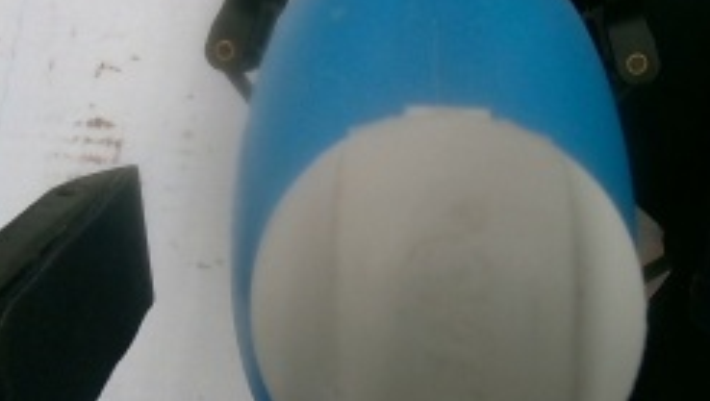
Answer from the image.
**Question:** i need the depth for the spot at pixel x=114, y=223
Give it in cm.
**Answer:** 9.0 cm

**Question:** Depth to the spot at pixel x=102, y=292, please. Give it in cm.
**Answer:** 8.8 cm

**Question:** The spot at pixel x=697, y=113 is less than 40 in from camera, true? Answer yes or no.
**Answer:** Yes

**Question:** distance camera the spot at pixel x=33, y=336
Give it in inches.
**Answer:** 2.8 in

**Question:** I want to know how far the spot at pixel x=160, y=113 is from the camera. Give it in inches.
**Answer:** 14.5 in

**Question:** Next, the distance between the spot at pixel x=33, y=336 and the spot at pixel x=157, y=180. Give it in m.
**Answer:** 0.308 m

